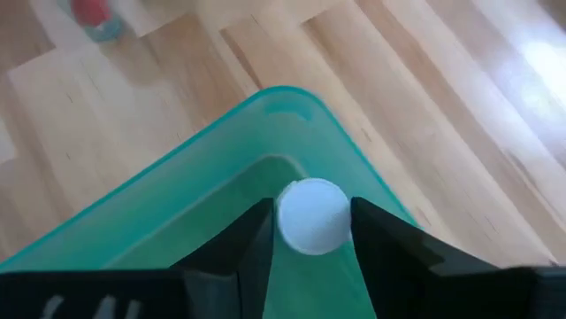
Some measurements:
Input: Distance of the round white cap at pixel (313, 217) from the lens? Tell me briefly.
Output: Approximately 9.5 centimetres.
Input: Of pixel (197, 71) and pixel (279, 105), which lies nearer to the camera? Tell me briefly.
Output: Pixel (279, 105) is the nearer one.
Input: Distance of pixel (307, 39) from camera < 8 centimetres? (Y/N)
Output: N.
